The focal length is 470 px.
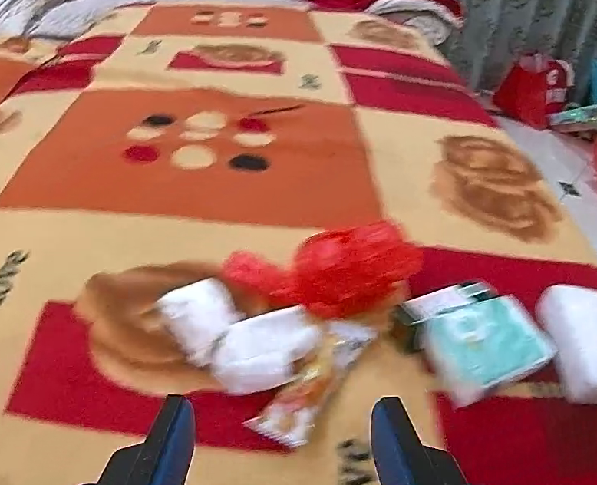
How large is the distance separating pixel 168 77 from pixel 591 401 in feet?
1.879

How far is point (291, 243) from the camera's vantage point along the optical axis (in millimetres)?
348

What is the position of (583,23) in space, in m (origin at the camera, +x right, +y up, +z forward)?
(1.432, 1.150, 1.896)

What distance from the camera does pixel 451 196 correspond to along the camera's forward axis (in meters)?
0.431

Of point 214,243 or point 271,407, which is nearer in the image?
point 271,407

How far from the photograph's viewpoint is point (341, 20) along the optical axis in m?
0.922

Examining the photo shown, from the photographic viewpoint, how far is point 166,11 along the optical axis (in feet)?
2.883

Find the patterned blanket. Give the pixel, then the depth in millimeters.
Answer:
(212, 164), 420 millimeters

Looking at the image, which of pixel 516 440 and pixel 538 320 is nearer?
pixel 516 440

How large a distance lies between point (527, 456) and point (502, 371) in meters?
0.054

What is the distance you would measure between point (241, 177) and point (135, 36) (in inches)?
19.52

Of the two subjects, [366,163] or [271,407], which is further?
[366,163]

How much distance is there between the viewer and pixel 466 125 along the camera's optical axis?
56.9cm

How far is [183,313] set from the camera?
0.245 metres

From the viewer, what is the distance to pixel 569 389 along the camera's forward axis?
261 mm

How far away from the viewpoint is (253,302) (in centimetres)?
29.6

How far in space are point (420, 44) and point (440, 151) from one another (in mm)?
489

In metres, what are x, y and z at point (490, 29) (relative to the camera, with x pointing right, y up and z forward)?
(0.901, 1.024, 1.949)
